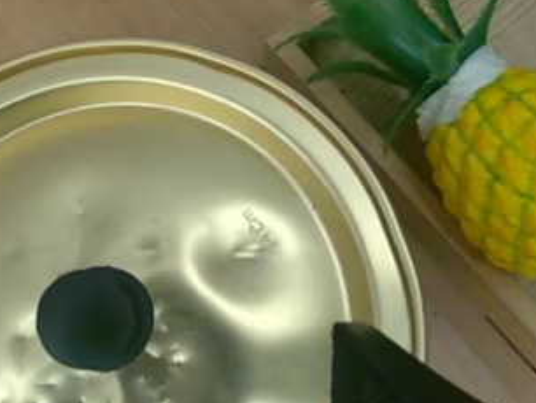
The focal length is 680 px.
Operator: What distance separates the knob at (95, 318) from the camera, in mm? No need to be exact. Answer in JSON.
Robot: {"result_mm": 159}
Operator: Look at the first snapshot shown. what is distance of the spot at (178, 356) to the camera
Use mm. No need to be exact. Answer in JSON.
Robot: {"result_mm": 183}
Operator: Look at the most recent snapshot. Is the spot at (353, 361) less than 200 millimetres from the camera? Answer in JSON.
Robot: {"result": true}
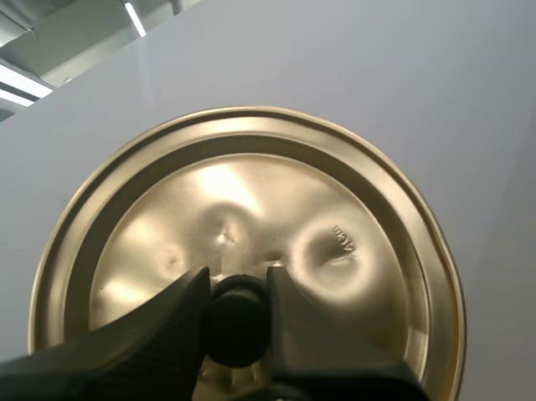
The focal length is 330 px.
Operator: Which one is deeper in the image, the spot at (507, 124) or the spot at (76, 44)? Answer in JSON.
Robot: {"result": "spot at (76, 44)"}
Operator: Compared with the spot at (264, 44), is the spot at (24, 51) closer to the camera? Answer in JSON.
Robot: {"result": false}
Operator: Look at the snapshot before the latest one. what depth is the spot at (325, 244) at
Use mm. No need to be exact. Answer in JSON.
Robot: {"result_mm": 196}
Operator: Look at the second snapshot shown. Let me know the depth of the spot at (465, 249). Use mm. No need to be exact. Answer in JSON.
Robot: {"result_mm": 450}
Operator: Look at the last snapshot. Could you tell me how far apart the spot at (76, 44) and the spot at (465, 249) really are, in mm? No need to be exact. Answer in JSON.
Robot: {"result_mm": 1535}
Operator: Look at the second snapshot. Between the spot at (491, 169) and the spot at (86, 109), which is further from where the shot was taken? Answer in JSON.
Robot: {"result": "spot at (491, 169)"}
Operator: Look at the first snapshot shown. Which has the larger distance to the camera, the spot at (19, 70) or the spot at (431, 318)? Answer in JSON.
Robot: {"result": "spot at (431, 318)"}
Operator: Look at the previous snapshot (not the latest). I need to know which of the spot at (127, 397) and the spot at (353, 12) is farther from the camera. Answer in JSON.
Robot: {"result": "spot at (353, 12)"}
